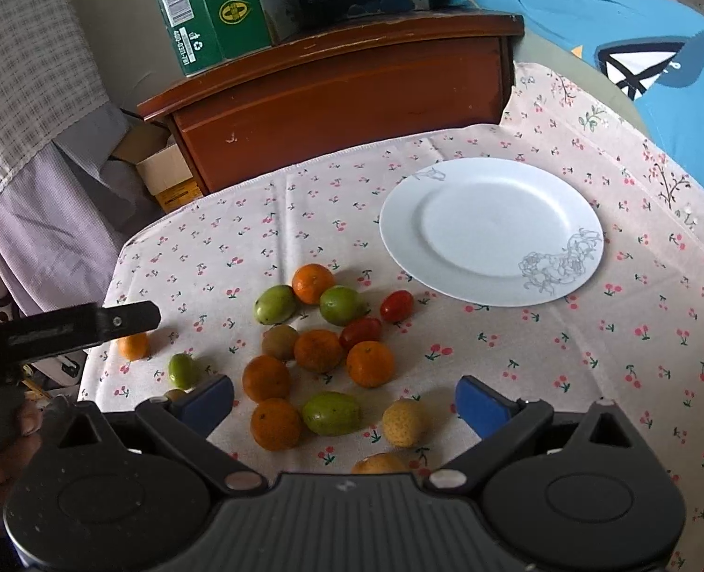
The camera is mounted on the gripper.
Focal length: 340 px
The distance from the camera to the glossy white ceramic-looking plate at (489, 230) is 28.5 centimetres.
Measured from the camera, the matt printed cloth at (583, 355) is 19.2 centimetres away.
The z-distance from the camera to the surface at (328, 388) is 22.3 centimetres.
